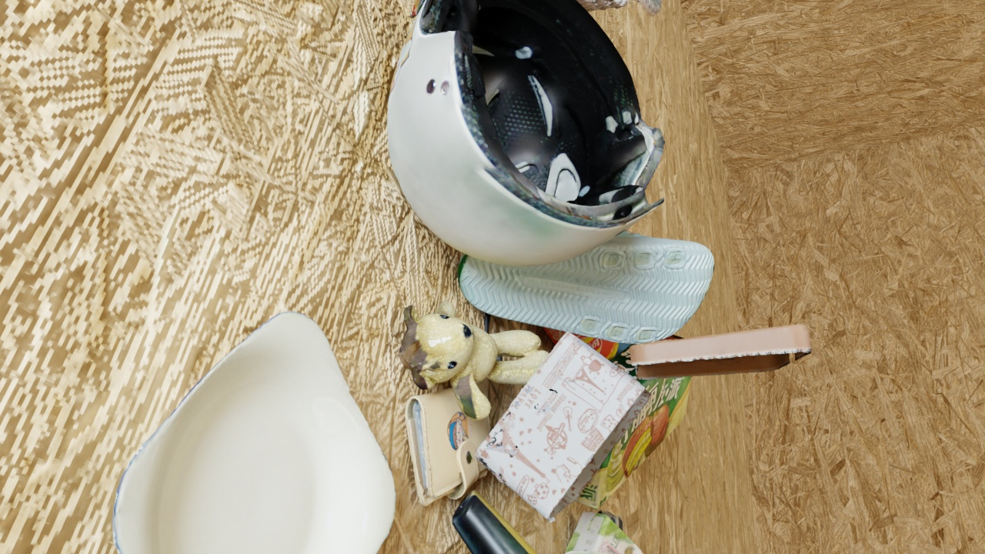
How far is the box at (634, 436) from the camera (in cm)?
60.9
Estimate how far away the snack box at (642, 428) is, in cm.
81.8
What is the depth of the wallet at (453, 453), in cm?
56.8
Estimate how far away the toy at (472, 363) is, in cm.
56.7
